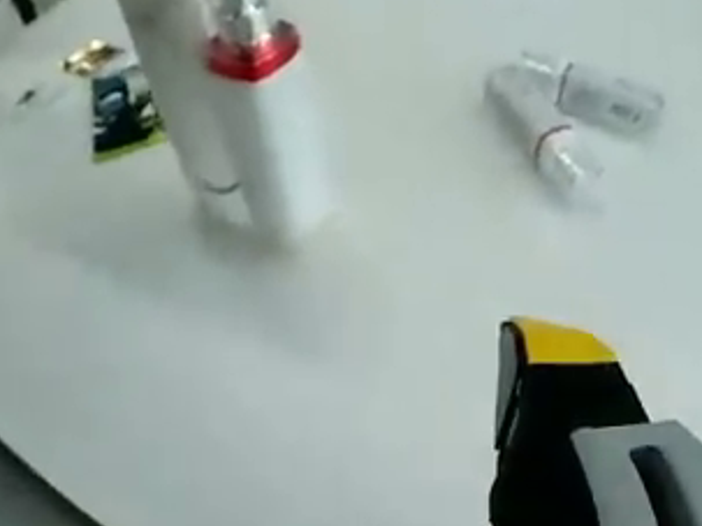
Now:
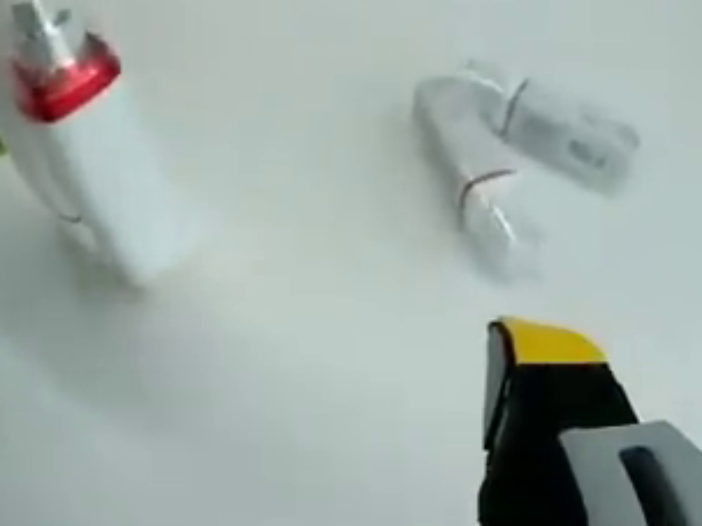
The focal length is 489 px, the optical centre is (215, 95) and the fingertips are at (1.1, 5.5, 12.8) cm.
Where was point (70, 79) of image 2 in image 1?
[265, 53]
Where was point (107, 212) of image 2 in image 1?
[280, 171]
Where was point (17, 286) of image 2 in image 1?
[150, 259]
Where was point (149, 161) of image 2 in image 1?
[310, 126]
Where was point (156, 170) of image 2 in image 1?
[312, 136]
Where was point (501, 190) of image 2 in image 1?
[566, 140]
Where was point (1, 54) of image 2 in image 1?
[200, 32]
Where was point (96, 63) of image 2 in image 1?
[283, 41]
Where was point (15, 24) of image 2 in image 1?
[222, 4]
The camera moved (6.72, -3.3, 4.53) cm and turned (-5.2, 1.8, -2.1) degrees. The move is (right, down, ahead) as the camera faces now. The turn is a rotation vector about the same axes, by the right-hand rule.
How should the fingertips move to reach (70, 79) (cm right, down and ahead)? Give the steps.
In image 1: (265, 53)
Lens distortion: small
With the camera's turn undone = (265, 53) rotated by (5.2, -1.8, 2.1) degrees = (252, 10)
Parallax in x = 252 − 70 = 182 px
Pixels from centre = 252 − 215 = 37 px
Depth = (focal length × move right − pixels from centre × move ahead) ÷ parallax = (489 × 6.72 − 37 × 4.53) ÷ 182 = (3286.08 − 167.61) ÷ 182 = 3118.47 ÷ 182 = 17.1 cm
Right of the camera = (x − centre x) × depth ÷ focal length = (70 − 215) × 17.1 ÷ 489 = -5.1 cm
Down from the camera = (y − centre y) × depth ÷ focal length = (79 − 95) × 17.1 ÷ 489 = -0.6 cm
From the fingertips = (right, down, depth) − fingertips = (-5.1, -0.6, 17.1) − (1.1, 5.5, 12.8) = (-6.2, -6.1, 4.3) cm
Between the fingers? no
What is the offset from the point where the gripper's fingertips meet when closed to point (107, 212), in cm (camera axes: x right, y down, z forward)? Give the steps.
In image 1: (280, 171)
Lens distortion: small
With the camera's turn undone = (280, 171) rotated by (5.2, -1.8, 2.1) degrees = (262, 128)
Parallax in x = 262 − 107 = 155 px
Pixels from centre = 262 − 215 = 47 px
Depth = (focal length × move right − pixels from centre × move ahead) ÷ parallax = (489 × 6.72 − 47 × 4.53) ÷ 155 = (3286.08 − 212.91) ÷ 155 = 3073.17 ÷ 155 = 19.8 cm
Right of the camera ≈ -4.6 cm
Down from the camera ≈ 4.9 cm
From the fingertips = (right, down, depth) − fingertips = (-4.6, 4.9, 19.8) − (1.1, 5.5, 12.8) = (-5.7, -0.6, 7.0) cm
Between the fingers? no
